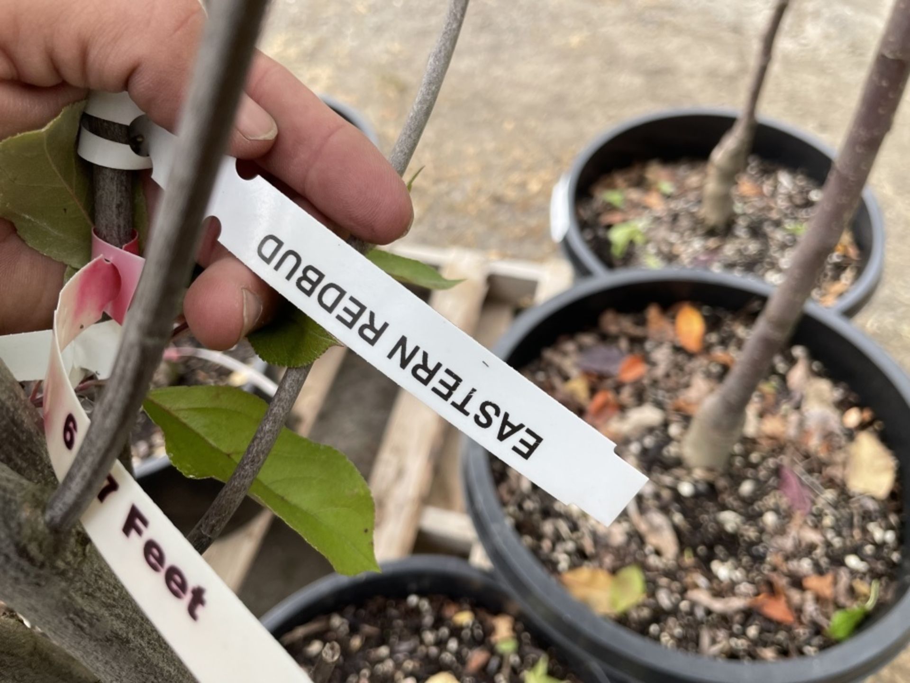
- Width of the bare branch @ column 249, row 462 please.
- 7 mm
- At what distance from the camera does the bare branch @ column 249, row 462 appear?
- 336 mm
